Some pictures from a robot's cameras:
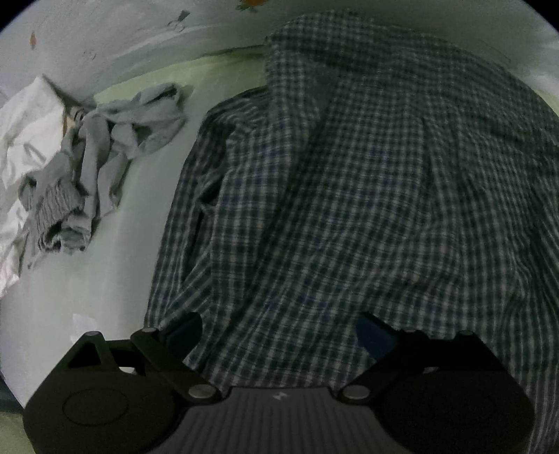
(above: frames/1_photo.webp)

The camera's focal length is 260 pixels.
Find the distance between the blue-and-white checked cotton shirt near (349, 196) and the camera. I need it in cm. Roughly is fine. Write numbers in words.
Twenty centimetres.
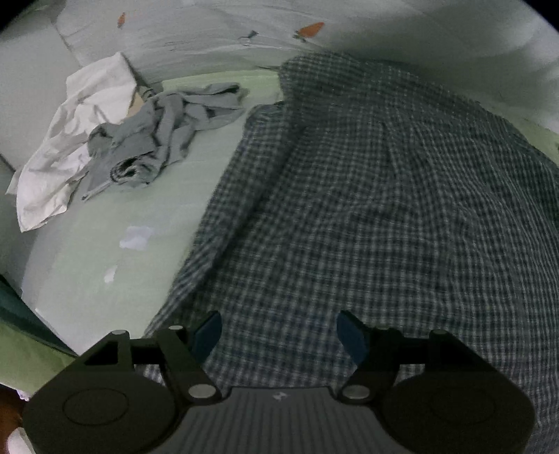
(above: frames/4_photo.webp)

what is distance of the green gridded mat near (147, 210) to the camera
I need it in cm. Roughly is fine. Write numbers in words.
Thirty-seven centimetres.
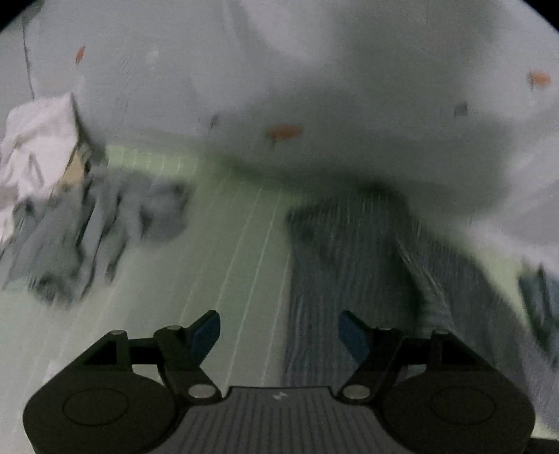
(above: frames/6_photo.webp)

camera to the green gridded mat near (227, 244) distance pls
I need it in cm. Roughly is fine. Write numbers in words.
Thirty-nine centimetres.
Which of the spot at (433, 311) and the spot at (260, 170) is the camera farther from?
The spot at (260, 170).
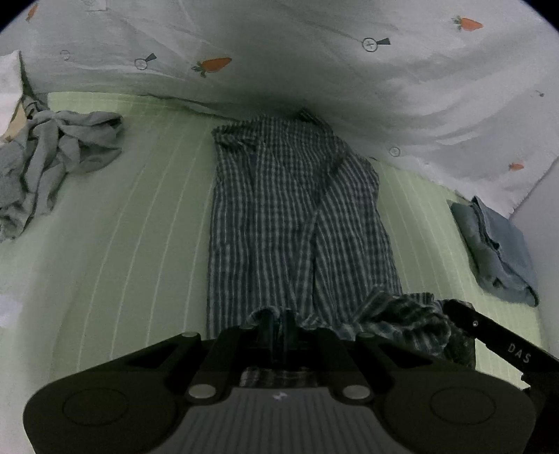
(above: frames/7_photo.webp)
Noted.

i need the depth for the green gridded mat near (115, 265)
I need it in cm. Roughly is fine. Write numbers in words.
Twenty-six centimetres.
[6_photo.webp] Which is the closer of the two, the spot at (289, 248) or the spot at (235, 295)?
The spot at (235, 295).
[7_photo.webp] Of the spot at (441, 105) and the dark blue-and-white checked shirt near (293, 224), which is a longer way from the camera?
The spot at (441, 105).
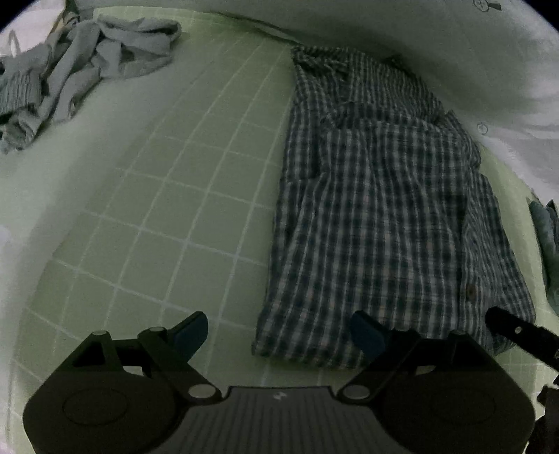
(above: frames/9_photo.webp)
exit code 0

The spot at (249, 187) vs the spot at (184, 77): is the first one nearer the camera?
Yes.
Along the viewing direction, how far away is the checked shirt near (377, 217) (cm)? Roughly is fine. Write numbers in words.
Nineteen centimetres.
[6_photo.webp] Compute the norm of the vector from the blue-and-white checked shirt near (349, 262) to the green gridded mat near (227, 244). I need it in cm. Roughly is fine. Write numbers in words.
Eighteen centimetres.
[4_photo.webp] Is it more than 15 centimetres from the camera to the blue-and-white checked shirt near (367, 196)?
Yes.
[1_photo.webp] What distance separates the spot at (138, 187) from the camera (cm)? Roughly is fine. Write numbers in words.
Twenty-nine centimetres.
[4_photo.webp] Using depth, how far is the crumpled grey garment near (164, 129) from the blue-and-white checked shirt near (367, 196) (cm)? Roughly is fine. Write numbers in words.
Thirty-six centimetres.
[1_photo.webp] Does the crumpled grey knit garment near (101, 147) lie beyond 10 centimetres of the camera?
Yes.
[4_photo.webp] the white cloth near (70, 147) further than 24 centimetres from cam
Yes.
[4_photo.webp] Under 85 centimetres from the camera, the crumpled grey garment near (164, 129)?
Yes.
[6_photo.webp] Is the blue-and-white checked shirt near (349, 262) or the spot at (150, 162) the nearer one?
The blue-and-white checked shirt near (349, 262).
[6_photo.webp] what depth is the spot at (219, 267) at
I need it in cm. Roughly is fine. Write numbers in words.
Thirty-six centimetres.
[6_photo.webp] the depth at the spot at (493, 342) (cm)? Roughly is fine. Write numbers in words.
Twenty-eight centimetres.
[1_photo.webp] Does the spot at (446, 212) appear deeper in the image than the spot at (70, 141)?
No.
